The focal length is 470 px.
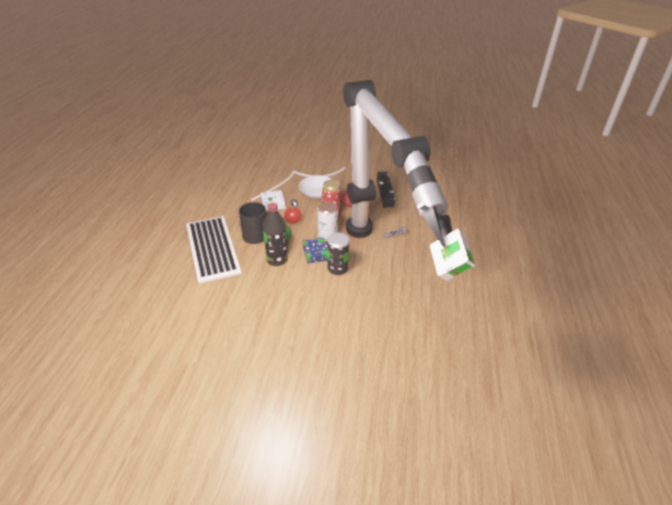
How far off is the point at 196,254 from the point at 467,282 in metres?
0.849

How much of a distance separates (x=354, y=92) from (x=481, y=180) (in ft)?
2.574

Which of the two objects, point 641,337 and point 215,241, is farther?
point 215,241

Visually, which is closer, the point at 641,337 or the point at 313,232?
the point at 641,337

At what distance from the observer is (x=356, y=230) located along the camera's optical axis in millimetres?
1580

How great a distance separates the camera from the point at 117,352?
1.230 metres

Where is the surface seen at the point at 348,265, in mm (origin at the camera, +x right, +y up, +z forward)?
(38, -40, 1465)

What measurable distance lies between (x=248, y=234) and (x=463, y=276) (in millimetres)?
692

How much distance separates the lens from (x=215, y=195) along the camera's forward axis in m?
1.783

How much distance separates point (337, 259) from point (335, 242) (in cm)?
5.3

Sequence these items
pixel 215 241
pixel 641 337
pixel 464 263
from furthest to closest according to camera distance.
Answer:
1. pixel 215 241
2. pixel 641 337
3. pixel 464 263

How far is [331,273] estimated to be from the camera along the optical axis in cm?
146.1

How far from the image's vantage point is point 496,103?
8.052ft

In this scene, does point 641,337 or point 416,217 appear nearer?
point 641,337

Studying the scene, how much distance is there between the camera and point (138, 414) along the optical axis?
110.0cm

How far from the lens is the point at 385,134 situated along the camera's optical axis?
1236mm

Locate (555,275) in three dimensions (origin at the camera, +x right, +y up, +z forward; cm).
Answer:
(67.1, -6.9, 148.0)

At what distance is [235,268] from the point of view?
1.452 meters

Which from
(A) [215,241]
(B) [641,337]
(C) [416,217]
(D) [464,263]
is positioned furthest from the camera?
(C) [416,217]

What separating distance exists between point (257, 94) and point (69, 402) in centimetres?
186.1

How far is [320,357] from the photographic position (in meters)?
1.231

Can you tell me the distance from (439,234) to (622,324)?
2.193ft

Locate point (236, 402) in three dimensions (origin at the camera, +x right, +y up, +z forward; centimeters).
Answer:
(-23.5, -35.4, 112.9)
